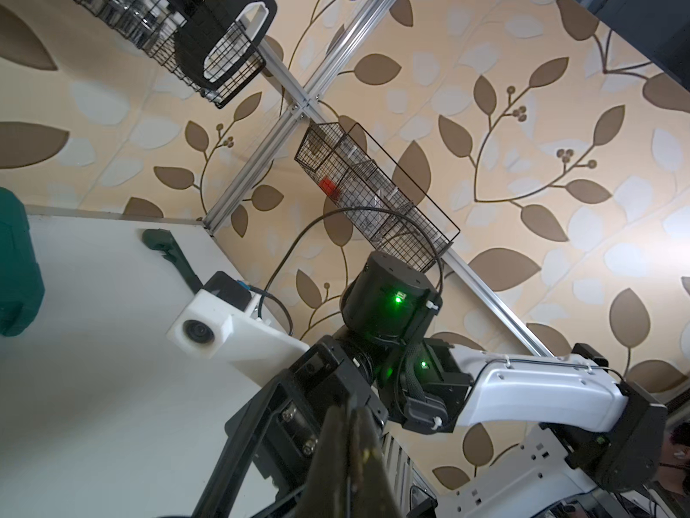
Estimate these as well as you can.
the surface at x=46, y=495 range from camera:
26.3 centimetres
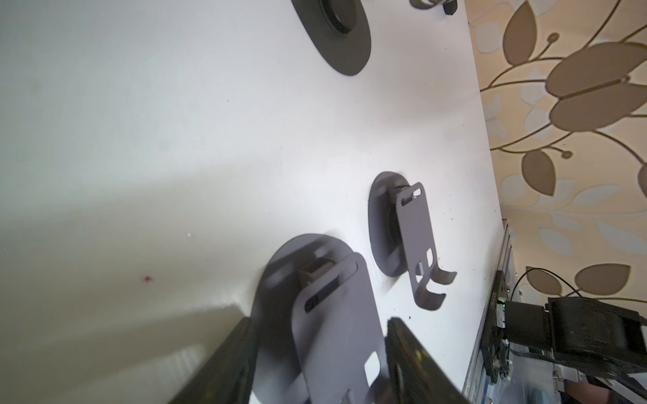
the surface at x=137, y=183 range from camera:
7.9 centimetres
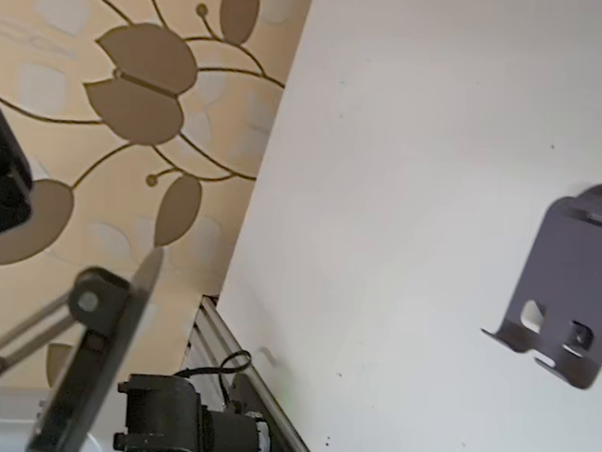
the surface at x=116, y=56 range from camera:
69.1 centimetres
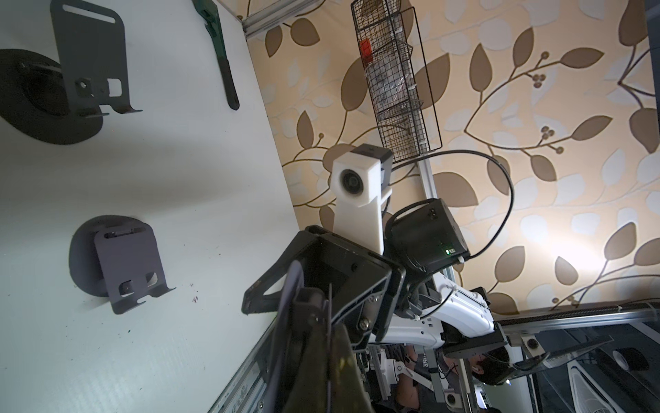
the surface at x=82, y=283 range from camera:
22.4 centimetres
